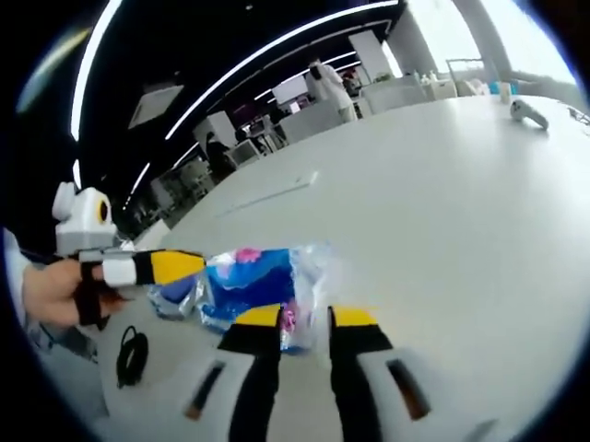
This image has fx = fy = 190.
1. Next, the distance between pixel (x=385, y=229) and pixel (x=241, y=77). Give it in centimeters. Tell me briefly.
Straight-line distance, pixel (x=385, y=229) to pixel (x=241, y=77): 546.5 cm.
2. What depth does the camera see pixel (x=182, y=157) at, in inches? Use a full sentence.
The range from the camera to pixel (x=182, y=157) is 188.9 in.
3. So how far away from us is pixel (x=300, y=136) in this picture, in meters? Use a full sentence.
In camera coordinates, pixel (x=300, y=136) has a depth of 1.411 m.
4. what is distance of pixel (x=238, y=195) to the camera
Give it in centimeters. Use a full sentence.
The distance between the lens and pixel (x=238, y=195) is 55.5 cm.
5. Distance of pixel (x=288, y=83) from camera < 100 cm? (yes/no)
No
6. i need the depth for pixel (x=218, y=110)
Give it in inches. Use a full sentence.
In camera coordinates, pixel (x=218, y=110) has a depth of 183.7 in.
